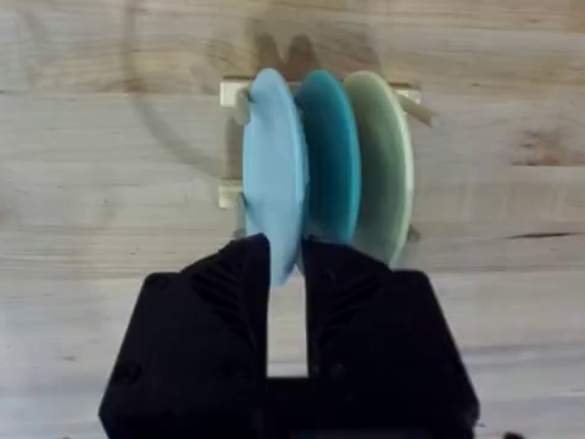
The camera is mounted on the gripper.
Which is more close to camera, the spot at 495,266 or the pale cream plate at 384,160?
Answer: the pale cream plate at 384,160
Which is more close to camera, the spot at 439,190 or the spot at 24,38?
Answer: the spot at 24,38
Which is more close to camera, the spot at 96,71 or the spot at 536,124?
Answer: the spot at 96,71
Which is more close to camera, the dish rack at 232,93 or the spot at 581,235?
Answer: the dish rack at 232,93
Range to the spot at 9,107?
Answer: 27 centimeters
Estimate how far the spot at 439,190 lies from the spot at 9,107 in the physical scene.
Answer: 29 centimeters
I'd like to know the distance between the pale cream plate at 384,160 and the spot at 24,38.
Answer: 22 centimeters
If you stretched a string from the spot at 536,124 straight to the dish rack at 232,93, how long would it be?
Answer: 21 centimeters
